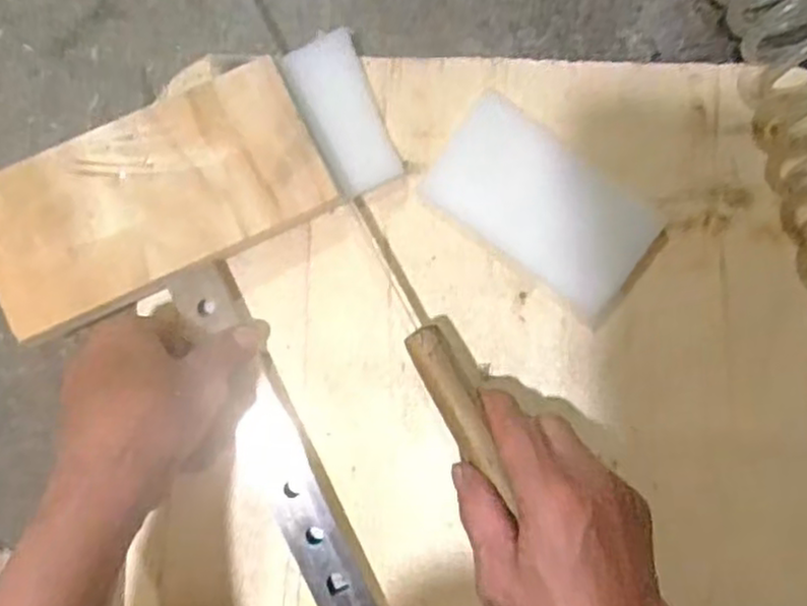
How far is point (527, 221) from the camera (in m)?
0.432
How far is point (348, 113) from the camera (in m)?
0.424
